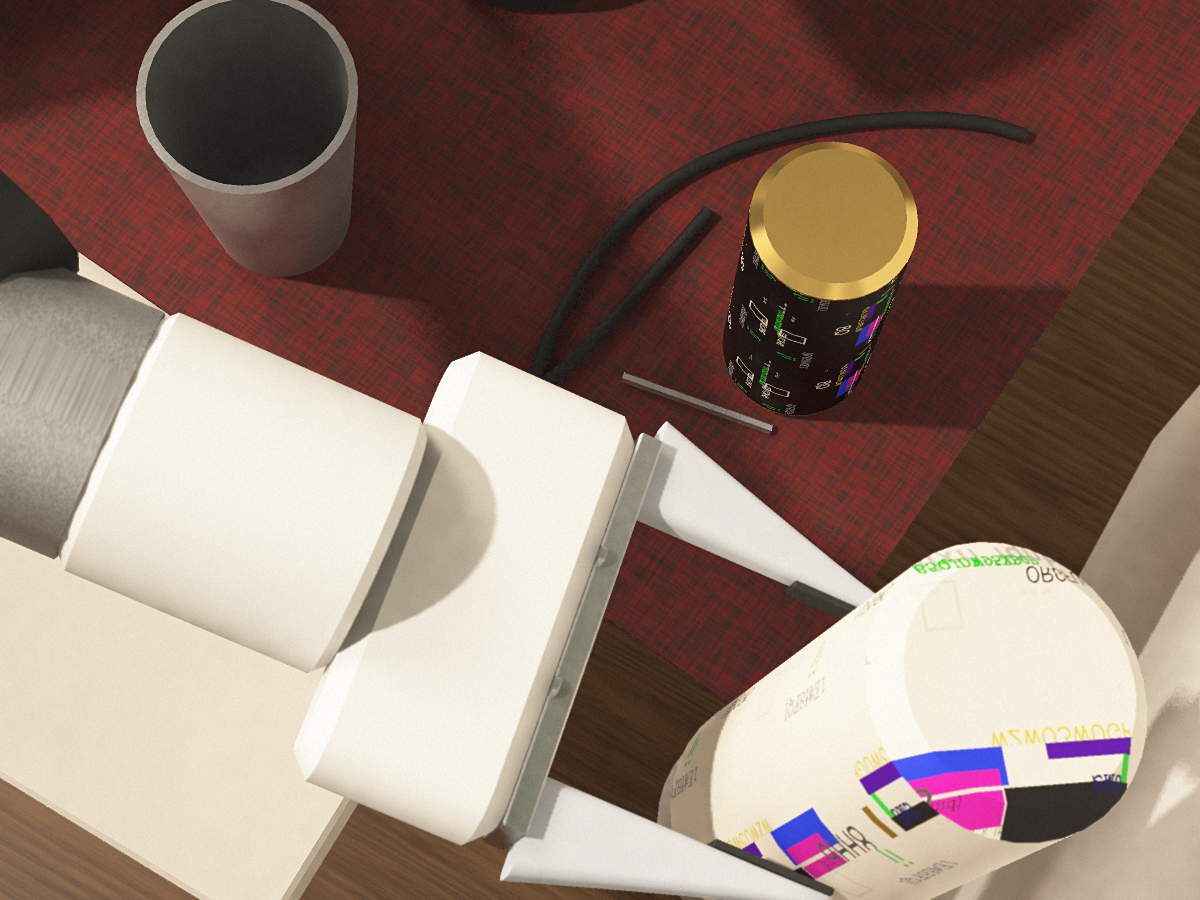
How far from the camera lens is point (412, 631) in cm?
54.8

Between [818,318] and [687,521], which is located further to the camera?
[818,318]

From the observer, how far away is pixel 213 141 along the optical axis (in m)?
0.880

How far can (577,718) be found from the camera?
1.561 m

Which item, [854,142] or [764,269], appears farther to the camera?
[854,142]

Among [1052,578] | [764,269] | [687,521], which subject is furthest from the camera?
[764,269]

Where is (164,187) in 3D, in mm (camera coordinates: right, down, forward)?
(-161, -97, 911)

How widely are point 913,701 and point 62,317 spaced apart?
0.652 feet

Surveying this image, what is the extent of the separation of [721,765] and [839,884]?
0.045 m

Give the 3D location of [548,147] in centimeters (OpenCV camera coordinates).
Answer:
(-1.9, -11.3, 91.9)

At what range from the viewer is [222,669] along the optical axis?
0.866 metres

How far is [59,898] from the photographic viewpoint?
5.002ft

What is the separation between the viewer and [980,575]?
0.523m

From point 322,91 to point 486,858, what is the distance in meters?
0.780

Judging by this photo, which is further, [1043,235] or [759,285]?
[1043,235]

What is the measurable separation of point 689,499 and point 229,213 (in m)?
0.289

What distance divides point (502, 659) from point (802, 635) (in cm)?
33.2

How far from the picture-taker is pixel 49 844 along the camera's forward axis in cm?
153.3

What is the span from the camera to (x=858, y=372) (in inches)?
34.06

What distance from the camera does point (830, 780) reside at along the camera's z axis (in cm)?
53.5

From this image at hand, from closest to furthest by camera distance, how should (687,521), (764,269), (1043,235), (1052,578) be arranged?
(1052,578) < (687,521) < (764,269) < (1043,235)

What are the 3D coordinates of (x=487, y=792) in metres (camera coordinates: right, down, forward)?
(-0.025, 0.075, 0.540)

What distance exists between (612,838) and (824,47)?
45.5cm
